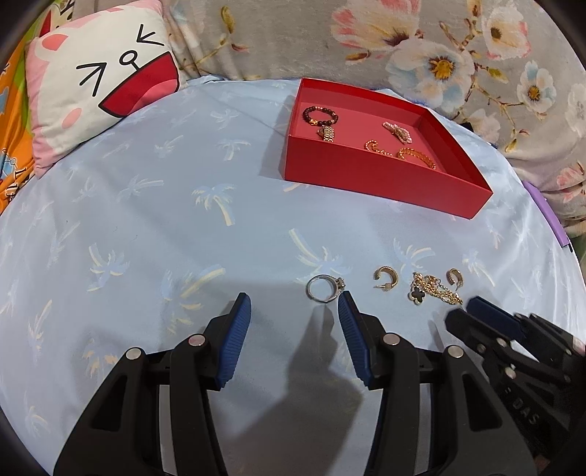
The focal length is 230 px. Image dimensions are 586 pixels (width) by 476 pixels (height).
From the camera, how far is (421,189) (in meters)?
0.20

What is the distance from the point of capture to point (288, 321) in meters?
0.13

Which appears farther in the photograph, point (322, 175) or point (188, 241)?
point (322, 175)

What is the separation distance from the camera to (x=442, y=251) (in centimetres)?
18.0

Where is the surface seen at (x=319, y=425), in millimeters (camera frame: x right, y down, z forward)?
(14, 101, 89)

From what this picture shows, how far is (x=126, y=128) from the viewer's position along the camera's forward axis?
0.882 ft

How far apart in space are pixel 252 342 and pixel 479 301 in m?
0.17

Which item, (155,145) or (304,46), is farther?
(304,46)

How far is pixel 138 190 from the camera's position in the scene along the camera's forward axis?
17.9cm

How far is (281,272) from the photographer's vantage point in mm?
147

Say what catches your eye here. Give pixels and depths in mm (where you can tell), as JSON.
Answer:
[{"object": "grey floral fabric", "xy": [403, 44]}, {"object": "black clover", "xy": [432, 293], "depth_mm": 149}, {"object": "red tray", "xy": [381, 179], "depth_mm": 197}, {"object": "dark bead bracelet", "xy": [319, 114]}, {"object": "silver ring", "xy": [324, 288]}, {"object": "gold bracelet", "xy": [418, 155]}]

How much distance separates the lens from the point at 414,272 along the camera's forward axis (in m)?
0.16

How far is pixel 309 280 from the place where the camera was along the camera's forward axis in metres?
0.15

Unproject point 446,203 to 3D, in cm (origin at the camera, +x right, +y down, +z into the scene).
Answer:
(17.1, -3.8, 20.8)

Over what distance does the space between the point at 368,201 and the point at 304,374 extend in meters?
0.16

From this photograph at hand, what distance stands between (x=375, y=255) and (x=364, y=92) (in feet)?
1.04

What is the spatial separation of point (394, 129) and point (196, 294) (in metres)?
0.36

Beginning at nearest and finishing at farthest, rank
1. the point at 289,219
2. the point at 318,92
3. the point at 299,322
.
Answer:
the point at 299,322, the point at 289,219, the point at 318,92
